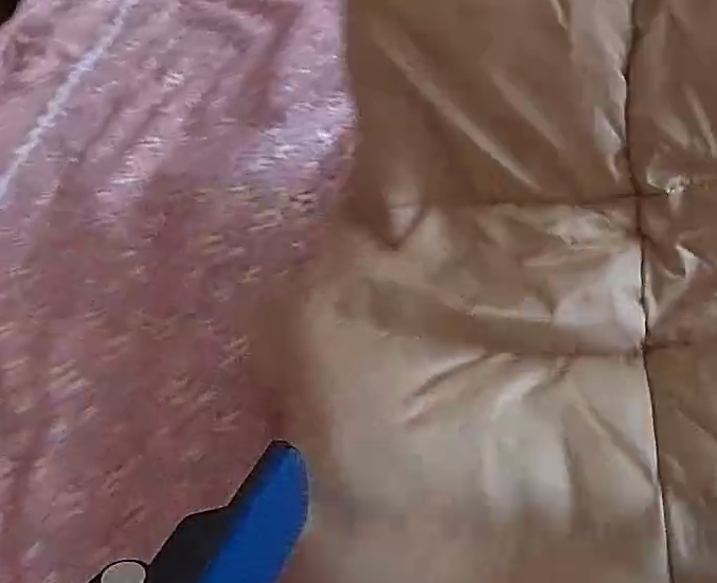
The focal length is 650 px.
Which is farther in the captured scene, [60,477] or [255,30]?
[255,30]

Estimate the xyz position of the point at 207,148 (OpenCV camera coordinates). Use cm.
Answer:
(-8.4, -7.5, 33.6)

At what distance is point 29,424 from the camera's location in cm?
23.6

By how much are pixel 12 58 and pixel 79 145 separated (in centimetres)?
25.6

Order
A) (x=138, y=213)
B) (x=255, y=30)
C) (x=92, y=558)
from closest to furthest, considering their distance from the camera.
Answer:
(x=92, y=558) → (x=138, y=213) → (x=255, y=30)

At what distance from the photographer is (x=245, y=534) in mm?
88

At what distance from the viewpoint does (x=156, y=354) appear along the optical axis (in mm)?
246

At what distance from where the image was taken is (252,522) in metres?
0.091

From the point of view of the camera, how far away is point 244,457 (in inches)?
8.31

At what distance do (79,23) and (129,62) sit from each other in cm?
14.7

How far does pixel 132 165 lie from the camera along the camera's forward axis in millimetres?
343

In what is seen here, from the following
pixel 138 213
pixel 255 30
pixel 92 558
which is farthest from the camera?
pixel 255 30

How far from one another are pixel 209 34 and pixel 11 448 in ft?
1.095

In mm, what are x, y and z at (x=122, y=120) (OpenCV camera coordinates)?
(-156, -106, 388)

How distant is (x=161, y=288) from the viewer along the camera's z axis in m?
0.268

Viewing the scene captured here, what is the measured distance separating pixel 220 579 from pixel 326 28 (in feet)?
1.276

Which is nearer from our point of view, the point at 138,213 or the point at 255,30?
the point at 138,213

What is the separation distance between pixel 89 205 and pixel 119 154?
1.76 inches

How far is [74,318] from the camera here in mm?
268

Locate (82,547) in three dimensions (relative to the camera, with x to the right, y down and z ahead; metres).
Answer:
(-0.101, 0.086, 0.200)

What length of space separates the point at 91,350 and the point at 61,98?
0.267 metres

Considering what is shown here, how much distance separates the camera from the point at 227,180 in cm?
29.9
